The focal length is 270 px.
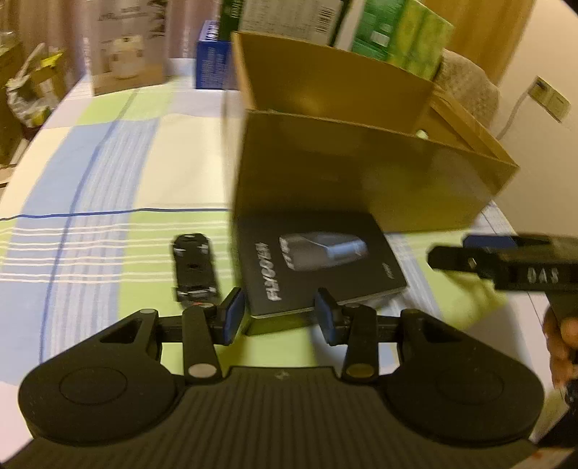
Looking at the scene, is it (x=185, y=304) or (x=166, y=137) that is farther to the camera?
(x=166, y=137)

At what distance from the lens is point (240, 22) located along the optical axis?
1.047 ft

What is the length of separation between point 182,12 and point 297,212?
23.34 inches

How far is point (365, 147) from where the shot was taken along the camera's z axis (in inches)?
6.70

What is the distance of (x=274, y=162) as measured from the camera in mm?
170

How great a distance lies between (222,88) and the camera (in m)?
0.40

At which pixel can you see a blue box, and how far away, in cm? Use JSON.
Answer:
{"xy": [213, 61], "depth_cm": 36.4}

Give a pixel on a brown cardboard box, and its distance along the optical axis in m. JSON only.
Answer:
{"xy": [361, 170], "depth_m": 0.188}

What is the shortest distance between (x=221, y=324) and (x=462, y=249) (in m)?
0.15

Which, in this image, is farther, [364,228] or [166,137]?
[166,137]

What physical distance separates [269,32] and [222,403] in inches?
17.88

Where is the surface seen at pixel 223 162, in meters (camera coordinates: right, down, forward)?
(-0.067, -0.076, 0.295)

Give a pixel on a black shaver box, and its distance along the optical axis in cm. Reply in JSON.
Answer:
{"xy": [318, 260], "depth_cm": 18.6}

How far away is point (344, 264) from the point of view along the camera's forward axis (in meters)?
0.19

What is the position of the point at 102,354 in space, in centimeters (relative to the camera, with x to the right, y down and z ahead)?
(-5.0, 3.5, 5.7)

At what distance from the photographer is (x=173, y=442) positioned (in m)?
0.04

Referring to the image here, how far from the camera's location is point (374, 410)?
0.05 meters

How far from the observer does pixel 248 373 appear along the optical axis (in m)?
0.06

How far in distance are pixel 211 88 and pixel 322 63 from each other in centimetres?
20.0

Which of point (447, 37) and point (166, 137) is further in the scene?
point (447, 37)
